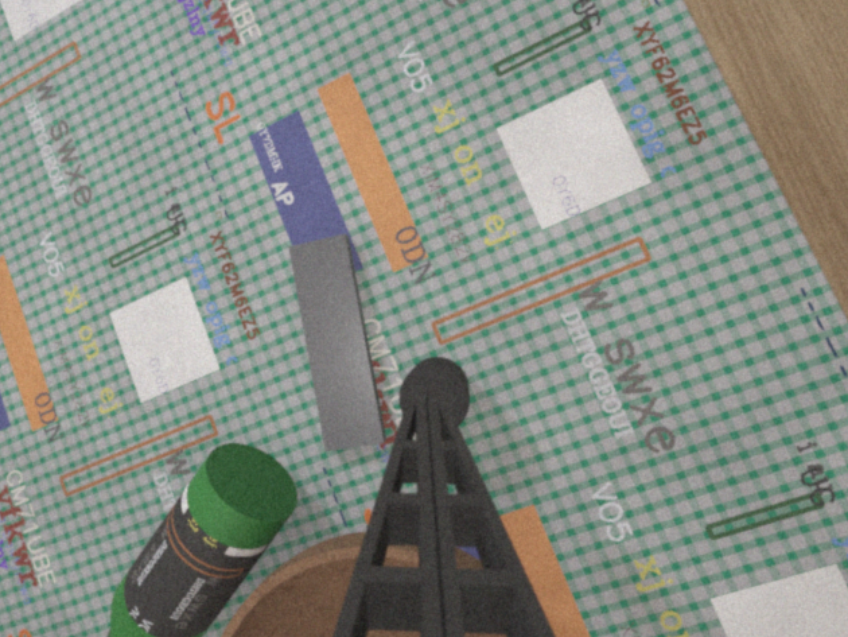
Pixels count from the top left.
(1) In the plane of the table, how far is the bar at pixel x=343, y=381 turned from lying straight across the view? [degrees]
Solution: approx. 79°
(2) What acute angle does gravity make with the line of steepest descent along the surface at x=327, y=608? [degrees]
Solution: approx. 57°
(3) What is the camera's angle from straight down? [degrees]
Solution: approx. 6°
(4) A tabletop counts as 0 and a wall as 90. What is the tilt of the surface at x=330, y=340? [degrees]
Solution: approx. 0°
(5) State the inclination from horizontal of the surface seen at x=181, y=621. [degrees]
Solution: approx. 35°
